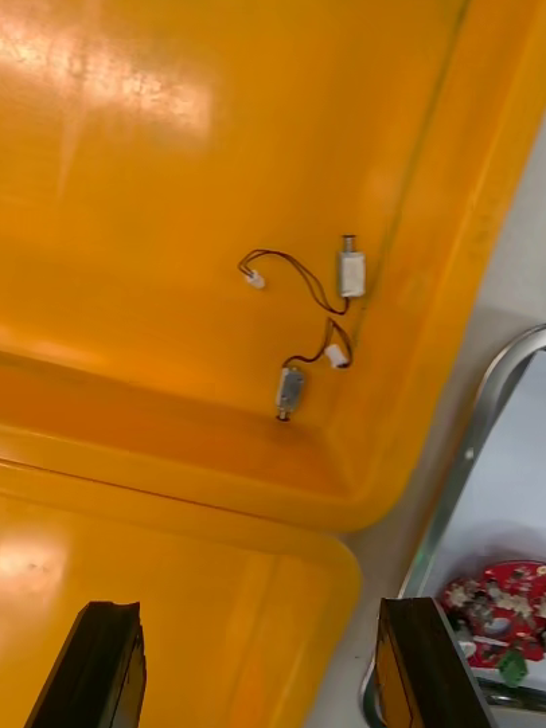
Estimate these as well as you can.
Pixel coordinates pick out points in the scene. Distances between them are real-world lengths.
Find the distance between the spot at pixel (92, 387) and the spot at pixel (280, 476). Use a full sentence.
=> The direct distance between the spot at pixel (92, 387) and the spot at pixel (280, 476) works out to 10.0 cm.
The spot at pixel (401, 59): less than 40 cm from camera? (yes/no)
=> Yes
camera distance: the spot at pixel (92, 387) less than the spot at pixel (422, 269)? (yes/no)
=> No
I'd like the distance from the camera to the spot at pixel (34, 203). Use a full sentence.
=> The distance between the lens and the spot at pixel (34, 203) is 23.8 cm.
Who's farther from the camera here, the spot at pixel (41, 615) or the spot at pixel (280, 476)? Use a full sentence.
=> Checking the spot at pixel (41, 615) against the spot at pixel (280, 476), the farther from the camera turns out to be the spot at pixel (41, 615).
